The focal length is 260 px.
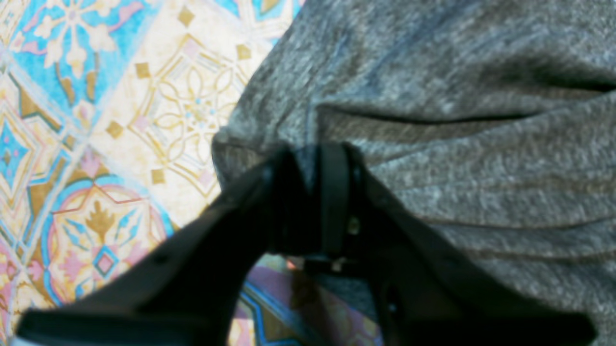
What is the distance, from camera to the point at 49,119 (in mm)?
144

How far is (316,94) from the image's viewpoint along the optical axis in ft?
0.371

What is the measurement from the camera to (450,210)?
10.9 cm

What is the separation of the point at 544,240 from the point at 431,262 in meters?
0.082

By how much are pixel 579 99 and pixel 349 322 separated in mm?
134

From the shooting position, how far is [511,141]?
0.103 metres

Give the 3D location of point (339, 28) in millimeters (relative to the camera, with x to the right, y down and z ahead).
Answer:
(11, -63, 111)

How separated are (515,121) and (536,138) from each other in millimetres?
10

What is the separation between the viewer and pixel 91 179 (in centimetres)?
14.2

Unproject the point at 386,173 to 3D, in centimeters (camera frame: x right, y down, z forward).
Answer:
(3.1, -0.1, 11.2)

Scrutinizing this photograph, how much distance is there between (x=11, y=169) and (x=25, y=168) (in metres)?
0.011

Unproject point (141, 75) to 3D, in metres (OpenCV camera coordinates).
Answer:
(-0.089, -0.052, 0.134)

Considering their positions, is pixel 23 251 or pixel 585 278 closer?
pixel 585 278

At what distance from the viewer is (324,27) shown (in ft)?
0.368

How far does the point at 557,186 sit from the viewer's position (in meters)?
0.103

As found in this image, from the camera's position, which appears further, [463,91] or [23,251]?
[23,251]

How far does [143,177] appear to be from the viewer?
0.137 metres

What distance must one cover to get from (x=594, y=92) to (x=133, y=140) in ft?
0.681

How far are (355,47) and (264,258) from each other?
10.6 cm

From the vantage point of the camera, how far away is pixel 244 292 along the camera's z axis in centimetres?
13.3
